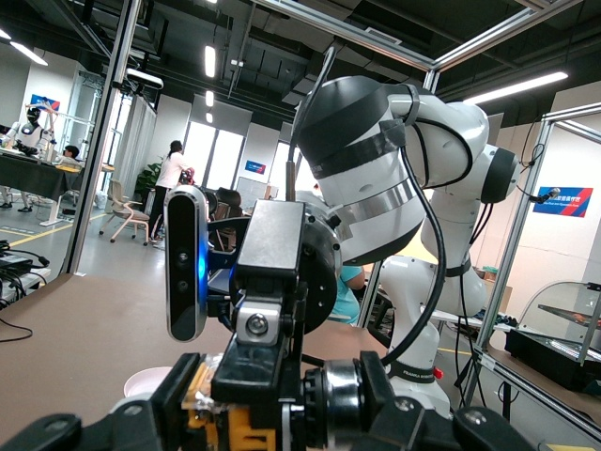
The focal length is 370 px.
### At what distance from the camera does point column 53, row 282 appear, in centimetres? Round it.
113 centimetres.

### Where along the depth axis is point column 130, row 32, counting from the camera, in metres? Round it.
1.18 metres.

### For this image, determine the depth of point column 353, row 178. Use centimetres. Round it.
33 centimetres.

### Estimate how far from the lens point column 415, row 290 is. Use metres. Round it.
0.86 metres.

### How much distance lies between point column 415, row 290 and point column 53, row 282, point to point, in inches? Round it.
43 inches.

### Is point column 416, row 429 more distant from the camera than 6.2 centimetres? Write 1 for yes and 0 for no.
1

